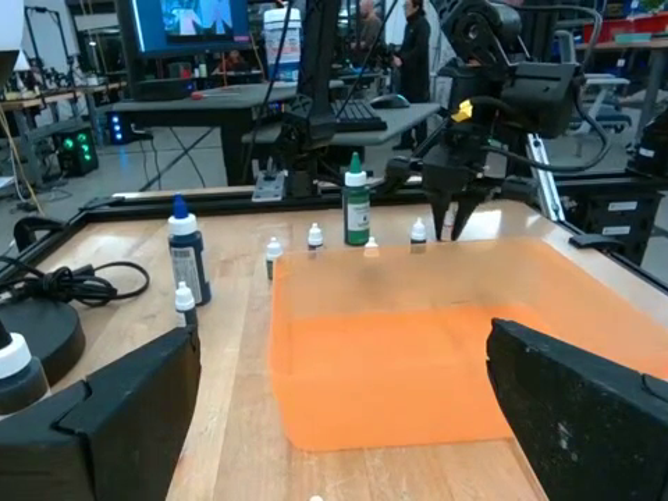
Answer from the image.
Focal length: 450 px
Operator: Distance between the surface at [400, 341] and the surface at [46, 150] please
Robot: Approximately 390.8 centimeters
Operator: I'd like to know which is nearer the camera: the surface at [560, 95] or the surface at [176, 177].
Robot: The surface at [560, 95]
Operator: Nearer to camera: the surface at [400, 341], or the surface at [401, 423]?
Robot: The surface at [401, 423]
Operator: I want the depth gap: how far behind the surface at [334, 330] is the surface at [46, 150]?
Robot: Approximately 298.4 centimeters
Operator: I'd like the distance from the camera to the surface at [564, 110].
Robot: Approximately 47.6 centimeters
